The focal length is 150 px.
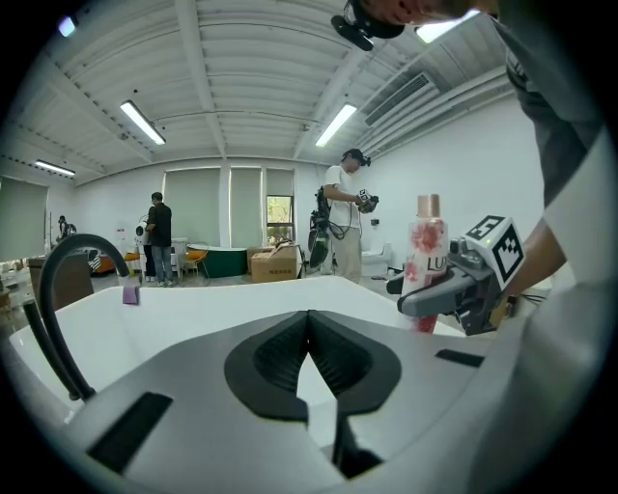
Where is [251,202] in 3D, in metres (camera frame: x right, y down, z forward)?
(-1.331, -0.988, 3.219)

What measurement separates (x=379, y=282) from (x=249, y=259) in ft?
7.660

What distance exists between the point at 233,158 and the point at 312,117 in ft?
6.832

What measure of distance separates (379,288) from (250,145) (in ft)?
12.104

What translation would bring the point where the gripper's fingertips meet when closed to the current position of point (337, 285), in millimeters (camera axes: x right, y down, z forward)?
(147, 165, 635)

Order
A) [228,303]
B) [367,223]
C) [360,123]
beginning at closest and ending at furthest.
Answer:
[228,303] → [360,123] → [367,223]

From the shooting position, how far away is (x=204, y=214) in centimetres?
286.8

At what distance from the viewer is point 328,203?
1316 mm

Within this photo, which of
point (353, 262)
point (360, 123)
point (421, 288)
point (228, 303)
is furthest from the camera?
point (360, 123)

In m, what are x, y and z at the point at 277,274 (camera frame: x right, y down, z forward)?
(-0.483, 0.483, 2.240)

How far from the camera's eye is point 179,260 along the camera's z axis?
7.688 feet

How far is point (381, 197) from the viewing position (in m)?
2.724

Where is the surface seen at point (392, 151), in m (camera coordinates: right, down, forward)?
(1.625, -1.780, 2.293)

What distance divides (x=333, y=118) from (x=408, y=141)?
4.498 feet

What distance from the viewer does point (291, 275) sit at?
229.0 cm

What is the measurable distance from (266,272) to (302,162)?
9.613 ft

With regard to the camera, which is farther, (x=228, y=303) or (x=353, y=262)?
(x=353, y=262)

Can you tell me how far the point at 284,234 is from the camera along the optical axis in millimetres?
3671

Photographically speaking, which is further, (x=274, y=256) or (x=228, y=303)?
(x=274, y=256)

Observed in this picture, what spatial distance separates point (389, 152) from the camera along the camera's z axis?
2.358m

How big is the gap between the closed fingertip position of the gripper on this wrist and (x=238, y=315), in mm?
579

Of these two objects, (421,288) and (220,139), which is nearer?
(421,288)

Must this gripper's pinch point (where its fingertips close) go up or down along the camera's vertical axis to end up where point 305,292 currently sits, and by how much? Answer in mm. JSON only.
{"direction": "down", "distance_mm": 189}

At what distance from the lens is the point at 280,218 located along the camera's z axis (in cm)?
358.7

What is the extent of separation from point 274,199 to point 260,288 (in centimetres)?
312.0

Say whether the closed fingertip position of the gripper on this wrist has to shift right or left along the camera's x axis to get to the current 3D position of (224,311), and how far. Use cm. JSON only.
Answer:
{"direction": "left", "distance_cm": 36.7}

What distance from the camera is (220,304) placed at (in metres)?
0.576
